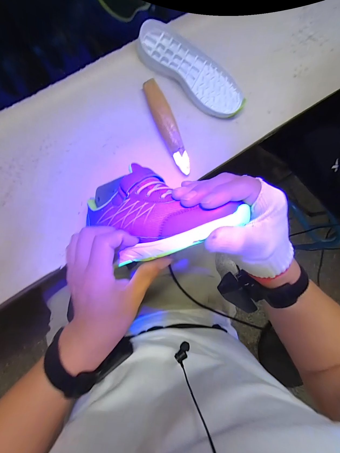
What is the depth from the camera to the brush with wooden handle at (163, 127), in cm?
35.2
